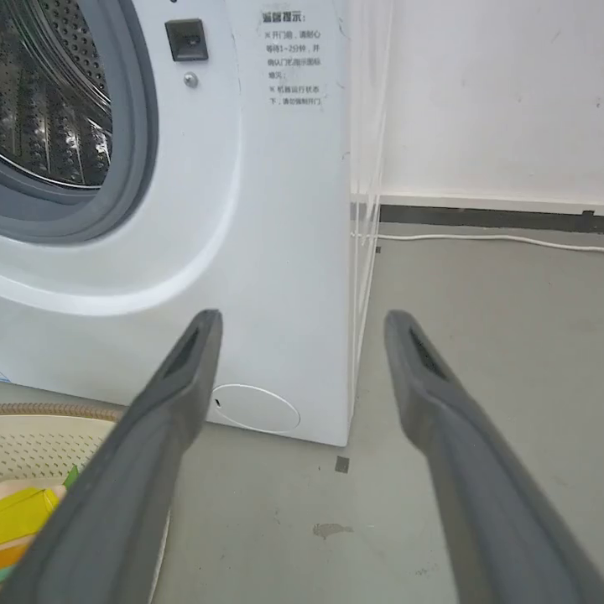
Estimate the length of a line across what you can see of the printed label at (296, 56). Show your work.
True span: about 3.1 cm
Opposite edges: (267, 58), (321, 55)
Span in pixels = sqrt((321 - 267)^2 + (58 - 55)^2) = 54 px
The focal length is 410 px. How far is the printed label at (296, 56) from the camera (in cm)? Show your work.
Depth = focal length * true span / span in pixels = 410 * 3.1 / 54 = 23.5 cm
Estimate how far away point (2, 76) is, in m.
0.471
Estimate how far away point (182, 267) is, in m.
0.389
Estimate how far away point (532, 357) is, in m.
0.649
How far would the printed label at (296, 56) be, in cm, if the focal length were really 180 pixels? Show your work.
Depth = focal length * true span / span in pixels = 180 * 3.1 / 54 = 10.3 cm
